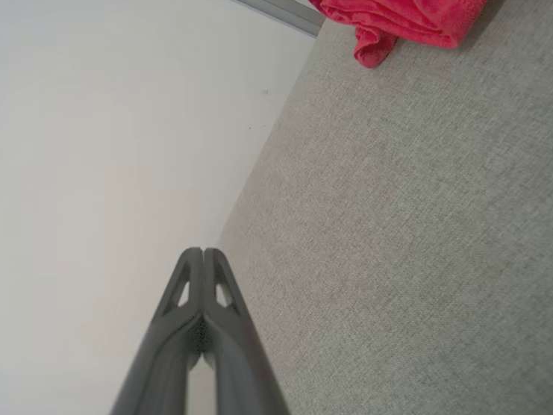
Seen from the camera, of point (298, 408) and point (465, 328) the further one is point (298, 408).
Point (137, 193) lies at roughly 552 millimeters from the camera.
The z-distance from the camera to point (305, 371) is 225 millimeters.
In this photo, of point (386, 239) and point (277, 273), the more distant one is point (277, 273).
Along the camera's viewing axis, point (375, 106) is 240 millimeters out.
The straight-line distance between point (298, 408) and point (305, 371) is 21 millimeters.
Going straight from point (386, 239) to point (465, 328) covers 56 millimeters.
